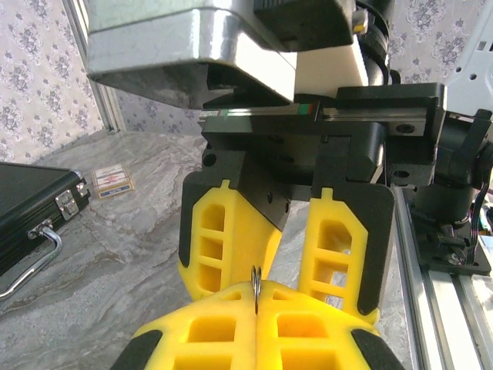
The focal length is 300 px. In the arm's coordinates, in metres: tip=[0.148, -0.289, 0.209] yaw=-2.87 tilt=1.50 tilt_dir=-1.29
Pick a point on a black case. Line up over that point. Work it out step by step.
Black case: at (35, 196)
Going straight down, the gripper lands at: (254, 299)
Offset right in the image ≈ -0.308 m
Offset up in the image ≈ 0.280 m
Image right, in the arm's axes = (cos(yaw), sin(yaw)) = (cos(-2.87), sin(-2.87)) = (-0.963, -0.268)
Image up, in the arm's axes = (-sin(yaw), cos(yaw)) = (0.268, -0.963)
Move = offset right × image right + offset up × image up = -0.308 × (-0.963, -0.268) + 0.280 × (0.268, -0.963) = (0.372, -0.187) m
Target = tip + move = (0.148, -0.289) + (0.372, -0.187) = (0.520, -0.476) m
Length of the move = √(0.372² + (-0.187)²) = 0.416 m
Lined up before moving (within 0.02 m)? 0.416 ≥ 0.02, so no
